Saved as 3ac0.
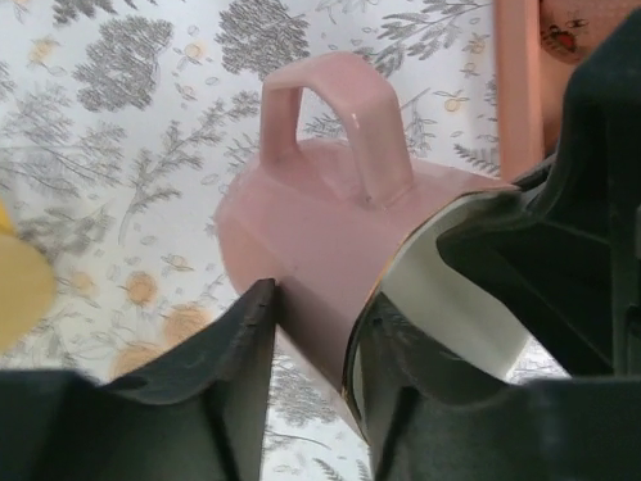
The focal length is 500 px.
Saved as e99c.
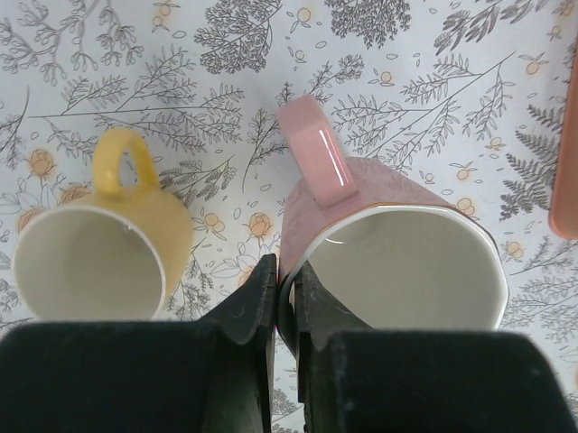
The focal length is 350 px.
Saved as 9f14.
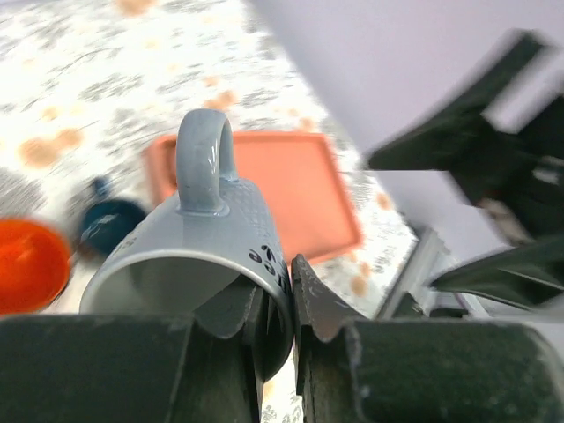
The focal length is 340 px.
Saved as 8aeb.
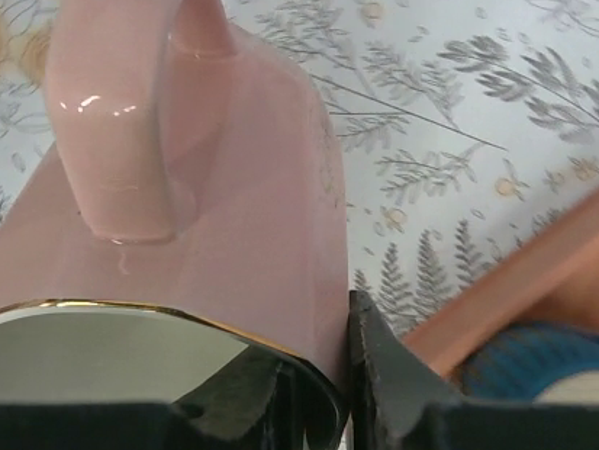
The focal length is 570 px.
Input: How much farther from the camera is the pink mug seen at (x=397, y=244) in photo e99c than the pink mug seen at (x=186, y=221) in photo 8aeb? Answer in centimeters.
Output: 9.3
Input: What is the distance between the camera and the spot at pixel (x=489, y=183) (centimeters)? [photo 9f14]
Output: 23.1
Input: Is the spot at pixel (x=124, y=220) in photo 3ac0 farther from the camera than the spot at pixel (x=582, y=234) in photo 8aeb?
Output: yes
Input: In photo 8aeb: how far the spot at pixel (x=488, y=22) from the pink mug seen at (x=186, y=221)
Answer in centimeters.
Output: 23.0
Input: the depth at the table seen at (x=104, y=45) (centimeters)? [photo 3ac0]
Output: 31.7
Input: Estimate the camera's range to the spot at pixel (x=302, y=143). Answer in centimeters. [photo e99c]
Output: 11.7
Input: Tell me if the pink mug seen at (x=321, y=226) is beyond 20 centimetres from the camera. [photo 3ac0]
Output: no
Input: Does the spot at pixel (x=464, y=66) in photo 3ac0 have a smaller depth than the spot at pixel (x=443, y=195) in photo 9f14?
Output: yes
